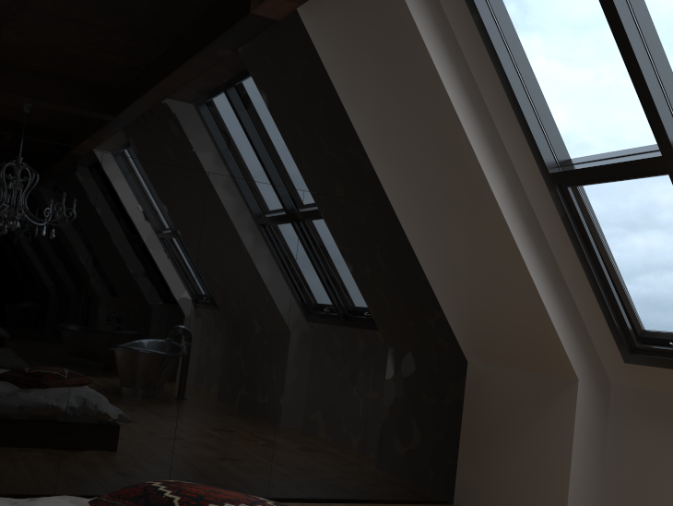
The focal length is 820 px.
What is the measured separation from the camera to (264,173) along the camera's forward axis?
523 cm

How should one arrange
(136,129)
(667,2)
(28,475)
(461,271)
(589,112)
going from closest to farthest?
1. (667,2)
2. (589,112)
3. (28,475)
4. (136,129)
5. (461,271)

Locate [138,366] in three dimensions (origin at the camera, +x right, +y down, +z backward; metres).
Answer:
(-1.18, 0.67, -4.83)

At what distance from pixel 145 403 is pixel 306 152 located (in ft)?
6.23

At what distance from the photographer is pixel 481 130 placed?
184 inches

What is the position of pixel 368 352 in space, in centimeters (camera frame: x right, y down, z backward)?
(21, 67, -556)

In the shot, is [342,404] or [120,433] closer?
[120,433]

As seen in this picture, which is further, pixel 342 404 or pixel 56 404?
pixel 342 404

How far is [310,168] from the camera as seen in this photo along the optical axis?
5.39 m

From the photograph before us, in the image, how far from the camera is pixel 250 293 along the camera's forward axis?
5.17m

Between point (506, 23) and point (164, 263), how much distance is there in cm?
239

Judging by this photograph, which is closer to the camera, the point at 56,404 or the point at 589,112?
the point at 589,112

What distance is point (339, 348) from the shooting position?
5.46m

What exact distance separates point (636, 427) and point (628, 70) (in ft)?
7.20

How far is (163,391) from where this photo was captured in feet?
16.1

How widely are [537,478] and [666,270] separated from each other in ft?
5.27

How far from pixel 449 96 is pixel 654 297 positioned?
157 cm

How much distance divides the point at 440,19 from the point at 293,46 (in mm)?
1164

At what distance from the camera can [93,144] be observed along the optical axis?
473cm

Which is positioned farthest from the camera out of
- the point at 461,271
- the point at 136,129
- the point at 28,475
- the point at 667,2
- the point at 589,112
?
the point at 461,271

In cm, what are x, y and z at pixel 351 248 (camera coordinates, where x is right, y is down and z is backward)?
(10, -3, -552)

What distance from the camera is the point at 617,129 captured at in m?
4.11

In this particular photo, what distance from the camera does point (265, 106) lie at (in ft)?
17.2
